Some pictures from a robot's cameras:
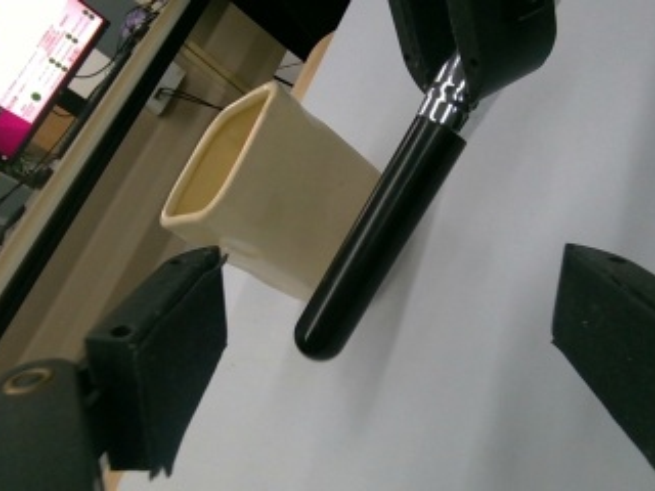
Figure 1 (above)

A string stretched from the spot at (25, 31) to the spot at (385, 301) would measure 1.701 m.
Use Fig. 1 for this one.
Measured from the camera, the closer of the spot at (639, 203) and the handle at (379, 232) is the handle at (379, 232).
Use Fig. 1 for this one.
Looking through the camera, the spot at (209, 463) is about 0.298 m away.
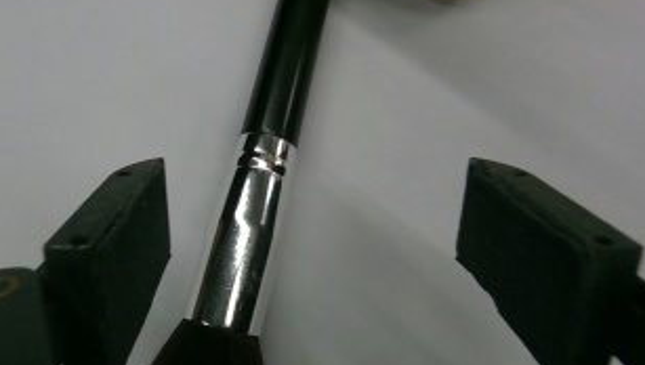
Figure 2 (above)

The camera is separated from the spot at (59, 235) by 0.062 m.
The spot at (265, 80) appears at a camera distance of 0.129 m.
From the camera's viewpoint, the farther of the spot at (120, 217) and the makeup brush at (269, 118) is the makeup brush at (269, 118).
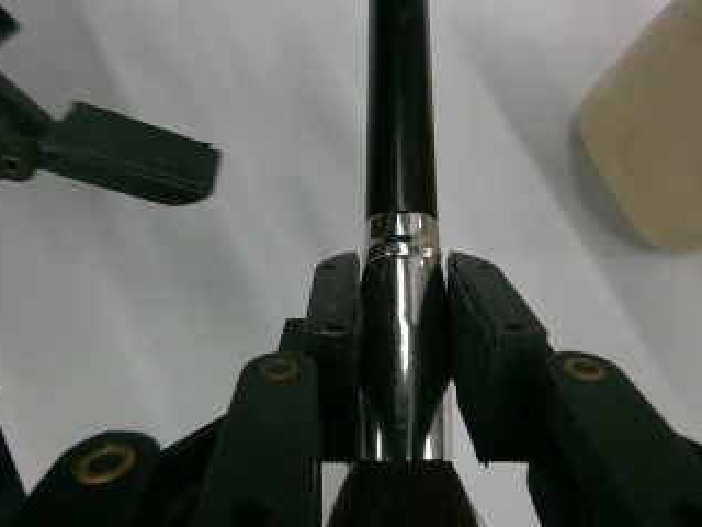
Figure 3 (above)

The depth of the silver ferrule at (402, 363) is 0.078 m.
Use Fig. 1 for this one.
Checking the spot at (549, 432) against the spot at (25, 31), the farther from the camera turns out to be the spot at (25, 31).
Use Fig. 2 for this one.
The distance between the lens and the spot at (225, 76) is 0.142 m.
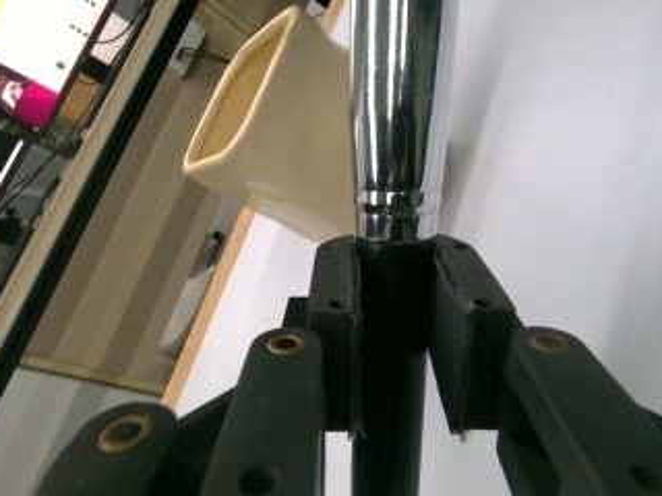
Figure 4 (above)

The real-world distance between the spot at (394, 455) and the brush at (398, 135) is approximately 0.066 m.
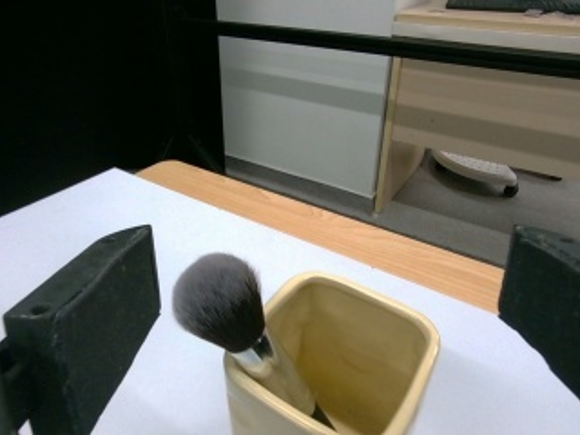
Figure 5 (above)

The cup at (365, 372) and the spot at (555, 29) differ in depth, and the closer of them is the cup at (365, 372).
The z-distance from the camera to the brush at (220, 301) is 0.145 m.
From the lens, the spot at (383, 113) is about 1.370 m away.
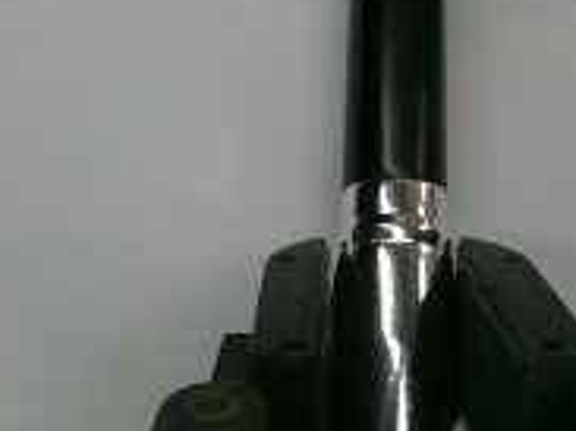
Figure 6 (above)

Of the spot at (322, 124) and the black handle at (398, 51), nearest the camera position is the black handle at (398, 51).
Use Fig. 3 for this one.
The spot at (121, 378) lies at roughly 0.202 m from the camera.
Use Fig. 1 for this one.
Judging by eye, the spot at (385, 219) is 0.127 m from the camera.
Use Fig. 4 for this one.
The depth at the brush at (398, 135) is 0.078 m.
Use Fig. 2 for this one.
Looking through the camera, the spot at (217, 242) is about 0.114 m away.
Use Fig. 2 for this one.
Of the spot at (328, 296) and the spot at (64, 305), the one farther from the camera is the spot at (328, 296).
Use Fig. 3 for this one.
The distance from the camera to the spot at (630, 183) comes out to 0.184 m.
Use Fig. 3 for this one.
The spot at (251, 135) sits 0.216 m from the camera.
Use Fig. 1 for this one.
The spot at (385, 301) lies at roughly 0.250 m from the camera.
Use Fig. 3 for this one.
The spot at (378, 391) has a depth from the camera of 0.078 m.
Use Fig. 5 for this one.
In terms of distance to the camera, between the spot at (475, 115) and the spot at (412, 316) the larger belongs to the spot at (475, 115).
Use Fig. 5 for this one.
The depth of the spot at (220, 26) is 1.229 m.
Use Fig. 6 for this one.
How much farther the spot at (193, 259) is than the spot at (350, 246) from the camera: 0.033 m.
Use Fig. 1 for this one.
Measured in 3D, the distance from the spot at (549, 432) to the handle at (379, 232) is 0.101 m.
